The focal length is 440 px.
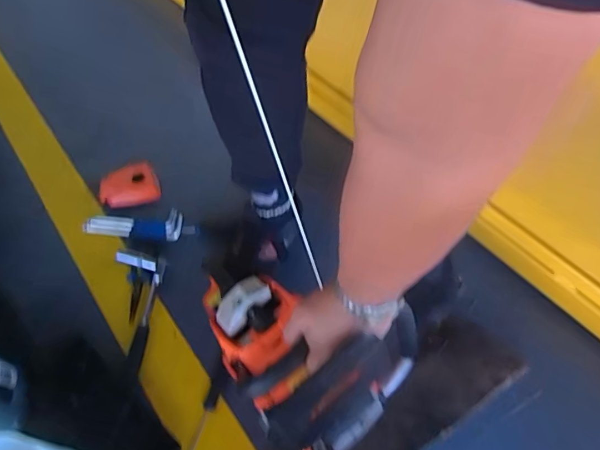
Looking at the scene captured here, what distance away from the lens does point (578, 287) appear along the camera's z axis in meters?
0.70

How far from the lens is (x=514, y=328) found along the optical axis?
0.76m

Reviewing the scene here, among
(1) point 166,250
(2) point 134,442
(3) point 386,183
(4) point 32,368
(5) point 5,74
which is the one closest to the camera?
(3) point 386,183

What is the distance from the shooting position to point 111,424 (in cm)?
65.4

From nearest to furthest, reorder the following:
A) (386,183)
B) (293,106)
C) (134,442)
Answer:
(386,183)
(293,106)
(134,442)

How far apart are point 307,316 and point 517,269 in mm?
473

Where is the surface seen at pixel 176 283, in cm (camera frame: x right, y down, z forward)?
(-24.3, 11.4, 84.9)

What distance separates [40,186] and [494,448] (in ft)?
3.70

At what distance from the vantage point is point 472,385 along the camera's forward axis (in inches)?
27.91

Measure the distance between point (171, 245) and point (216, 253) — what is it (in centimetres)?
10.1

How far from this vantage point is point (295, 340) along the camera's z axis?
492 mm

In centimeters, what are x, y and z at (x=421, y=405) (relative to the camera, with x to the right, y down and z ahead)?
(18.7, 28.2, 69.9)

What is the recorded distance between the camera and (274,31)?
19.37 inches

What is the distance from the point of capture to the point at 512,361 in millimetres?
724

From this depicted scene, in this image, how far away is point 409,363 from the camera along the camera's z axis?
67.4 cm

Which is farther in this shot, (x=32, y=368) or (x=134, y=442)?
(x=32, y=368)

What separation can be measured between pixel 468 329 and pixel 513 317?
7.4cm

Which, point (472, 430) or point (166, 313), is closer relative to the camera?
point (472, 430)

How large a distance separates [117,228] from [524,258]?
2.581ft

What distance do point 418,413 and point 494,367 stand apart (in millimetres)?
145

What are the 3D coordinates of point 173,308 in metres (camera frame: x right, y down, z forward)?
(-0.242, 0.159, 0.818)

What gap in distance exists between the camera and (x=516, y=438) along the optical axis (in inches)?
27.00

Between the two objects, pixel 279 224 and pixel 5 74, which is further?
pixel 5 74
